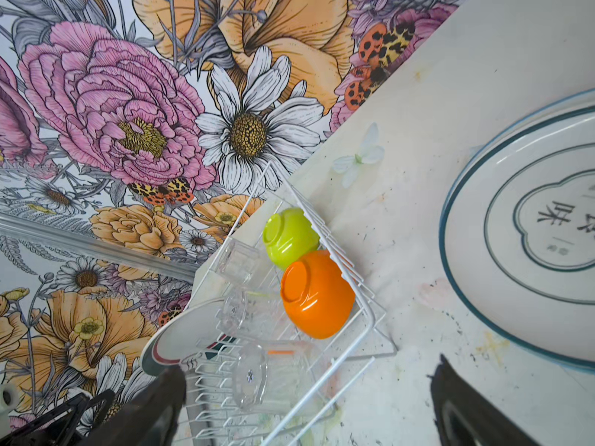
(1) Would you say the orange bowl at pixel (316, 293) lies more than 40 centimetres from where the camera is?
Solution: nope
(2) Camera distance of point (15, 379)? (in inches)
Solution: 24.0 inches
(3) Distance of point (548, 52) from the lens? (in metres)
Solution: 0.257 metres
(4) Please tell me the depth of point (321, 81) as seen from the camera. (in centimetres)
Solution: 47.4 centimetres
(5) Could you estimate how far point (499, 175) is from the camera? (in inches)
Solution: 9.2 inches
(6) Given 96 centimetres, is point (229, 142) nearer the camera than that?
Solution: yep
